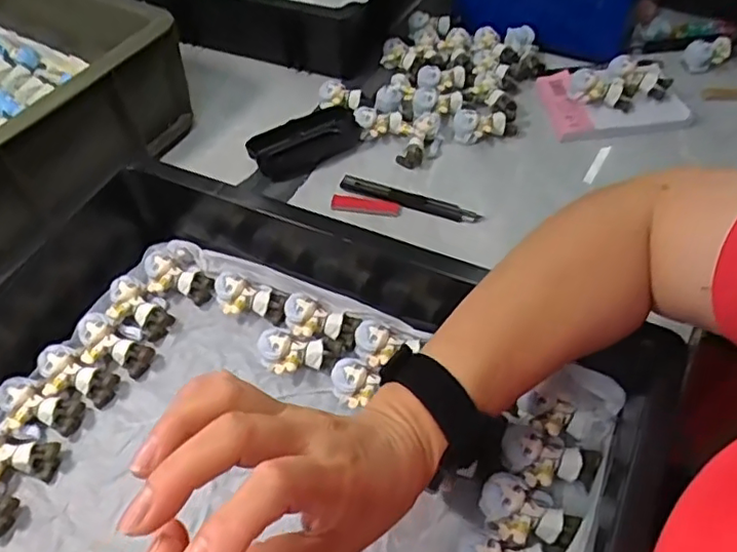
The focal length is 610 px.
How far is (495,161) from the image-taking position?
1.911 ft

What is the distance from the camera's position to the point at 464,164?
0.582m

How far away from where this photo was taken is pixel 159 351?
48.7cm

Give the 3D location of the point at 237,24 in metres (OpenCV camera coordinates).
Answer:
(-0.145, -0.278, 0.672)

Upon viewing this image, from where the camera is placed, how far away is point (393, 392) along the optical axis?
320mm

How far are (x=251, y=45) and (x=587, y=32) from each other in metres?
0.364

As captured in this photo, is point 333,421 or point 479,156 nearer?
point 333,421

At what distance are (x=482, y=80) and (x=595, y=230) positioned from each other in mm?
312

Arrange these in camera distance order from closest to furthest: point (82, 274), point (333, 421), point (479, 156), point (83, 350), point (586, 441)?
point (333, 421) < point (586, 441) < point (83, 350) < point (82, 274) < point (479, 156)

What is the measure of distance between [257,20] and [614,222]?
0.475 m

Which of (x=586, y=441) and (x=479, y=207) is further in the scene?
(x=479, y=207)

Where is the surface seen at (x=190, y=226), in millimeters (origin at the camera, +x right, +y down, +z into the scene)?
(-159, -45, 544)

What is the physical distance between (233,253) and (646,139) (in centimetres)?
38.7

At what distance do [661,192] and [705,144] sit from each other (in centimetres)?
29.3

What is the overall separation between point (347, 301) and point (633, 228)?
0.757 feet

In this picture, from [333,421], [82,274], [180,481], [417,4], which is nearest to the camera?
[180,481]

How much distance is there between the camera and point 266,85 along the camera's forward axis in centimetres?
66.5

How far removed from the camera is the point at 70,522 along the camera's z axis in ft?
1.318

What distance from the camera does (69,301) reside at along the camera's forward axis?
1.700 ft

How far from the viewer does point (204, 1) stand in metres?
0.659

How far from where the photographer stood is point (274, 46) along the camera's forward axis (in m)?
0.689

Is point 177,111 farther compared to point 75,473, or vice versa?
point 177,111

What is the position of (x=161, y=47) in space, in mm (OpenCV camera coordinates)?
(-194, -214, 571)
